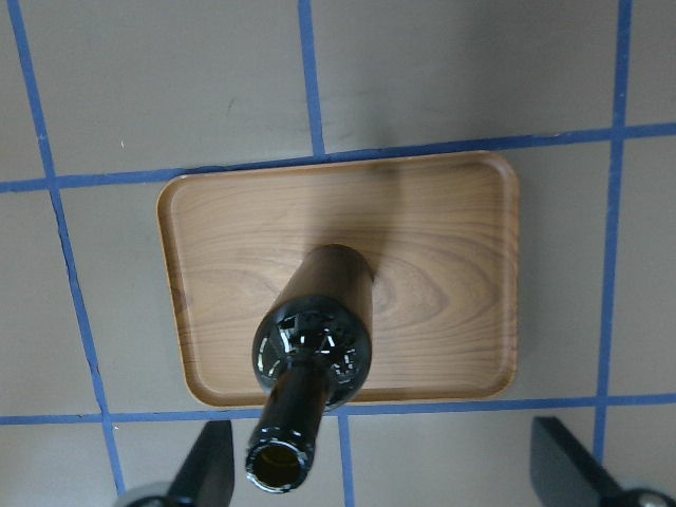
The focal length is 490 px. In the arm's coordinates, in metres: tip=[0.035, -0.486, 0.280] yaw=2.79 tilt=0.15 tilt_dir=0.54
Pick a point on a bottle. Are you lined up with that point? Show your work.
Bottle: pixel (311, 353)
Spot straight below the gripper: (384, 249)
Gap right in the picture ~ -0.037 m
Gap up in the picture ~ -0.017 m
Picture right, in the arm's axes = (cos(yaw), sin(yaw)) = (cos(2.79), sin(2.79)) = (-0.939, 0.344)
Picture up, in the arm's axes = (-sin(yaw), cos(yaw)) = (-0.344, -0.939)
Move = gap right * picture right + gap up * picture up = -0.037 * (-0.939, 0.344) + (-0.017) * (-0.344, -0.939) = (0.041, 0.003) m
Goal = tip + move = (0.035, -0.486) + (0.041, 0.003) = (0.076, -0.483) m
Distance to move = sqrt(0.041**2 + 0.003**2) = 0.041 m
Lined up (within 0.02 m)? 0.041 >= 0.02, so no
